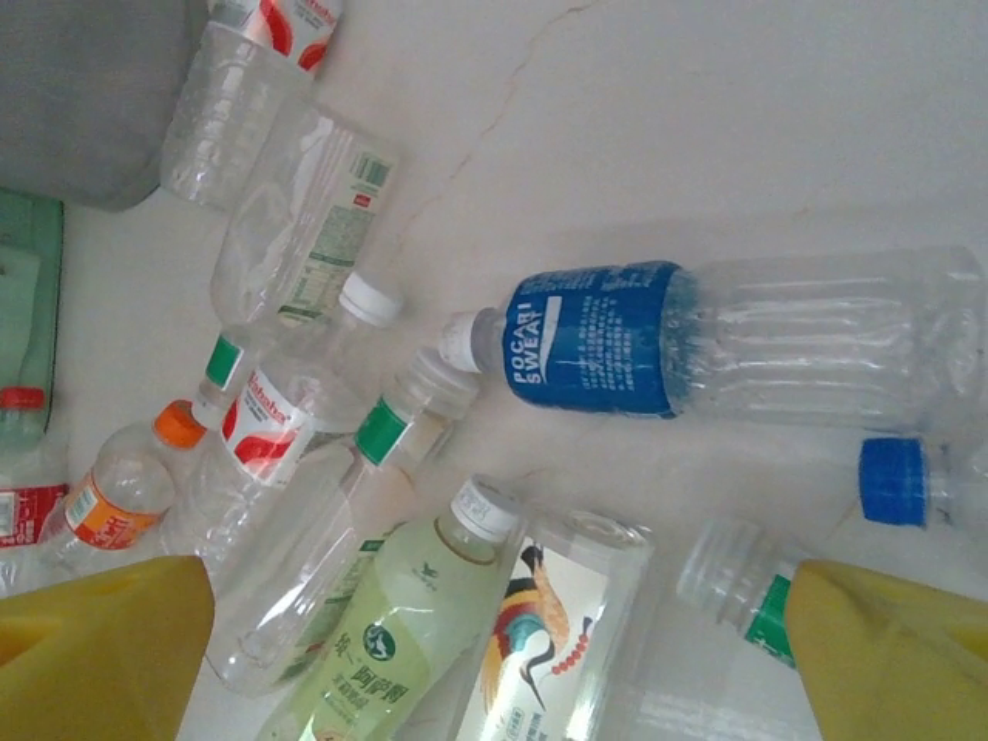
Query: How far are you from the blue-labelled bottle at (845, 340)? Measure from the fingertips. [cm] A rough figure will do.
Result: 20 cm
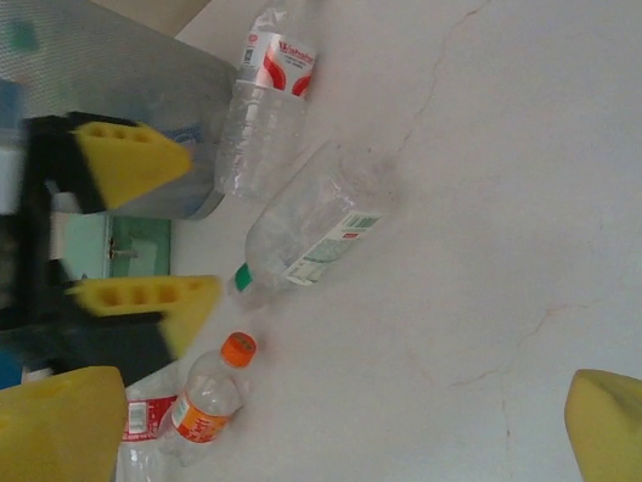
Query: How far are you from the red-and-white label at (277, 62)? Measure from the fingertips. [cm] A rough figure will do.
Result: 39 cm
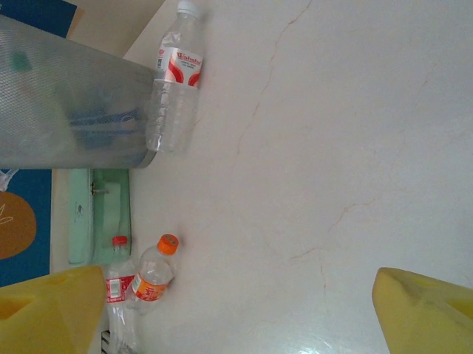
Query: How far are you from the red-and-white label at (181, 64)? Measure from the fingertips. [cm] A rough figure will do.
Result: 39 cm
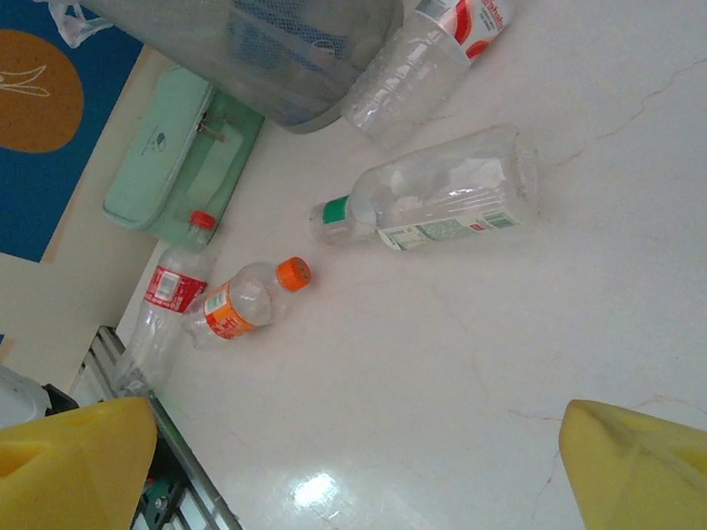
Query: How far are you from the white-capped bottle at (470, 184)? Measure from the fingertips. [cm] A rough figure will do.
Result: 23 cm
